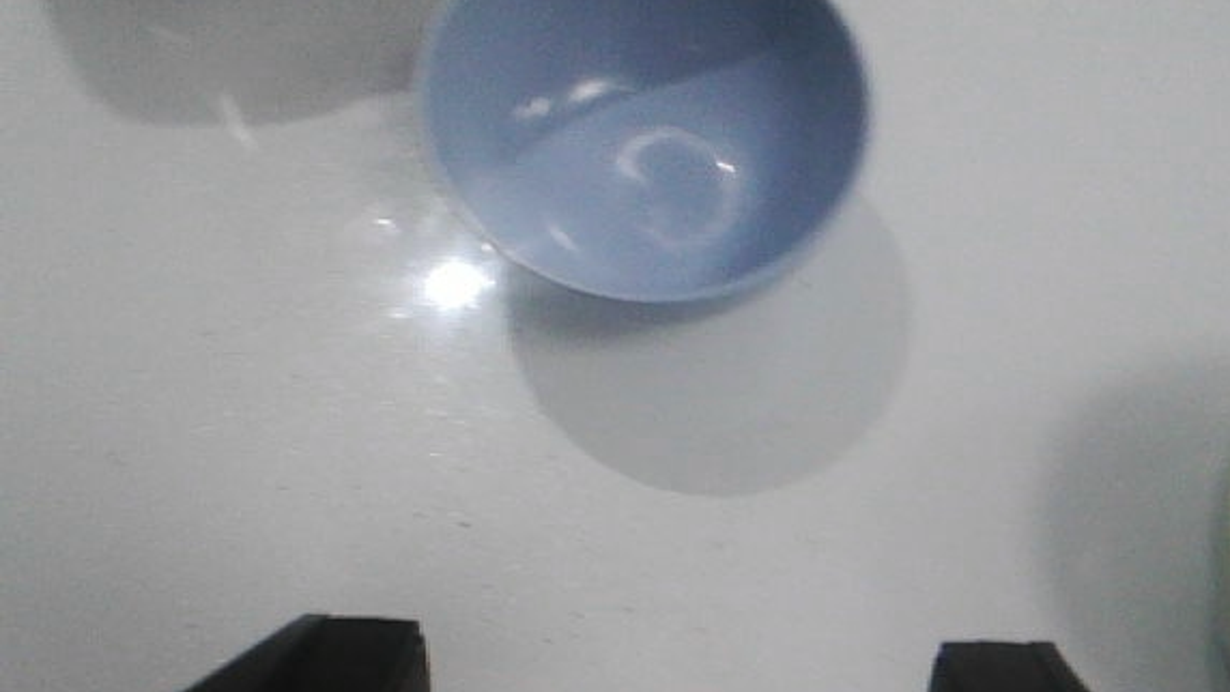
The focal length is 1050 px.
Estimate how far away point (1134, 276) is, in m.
0.355
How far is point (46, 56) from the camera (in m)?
0.380
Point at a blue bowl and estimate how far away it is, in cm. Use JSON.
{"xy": [648, 147], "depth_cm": 36.9}
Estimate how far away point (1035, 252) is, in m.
0.358
